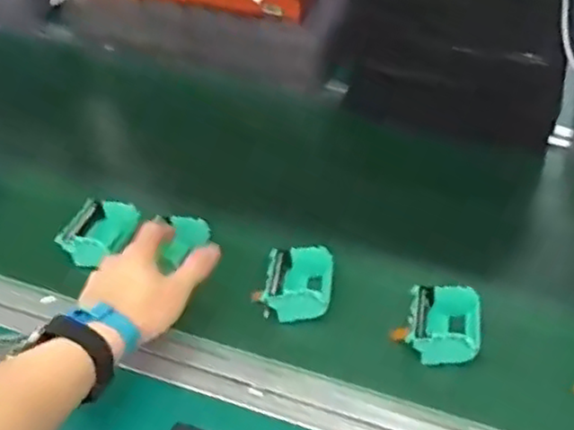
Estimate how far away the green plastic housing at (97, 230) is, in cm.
70.8
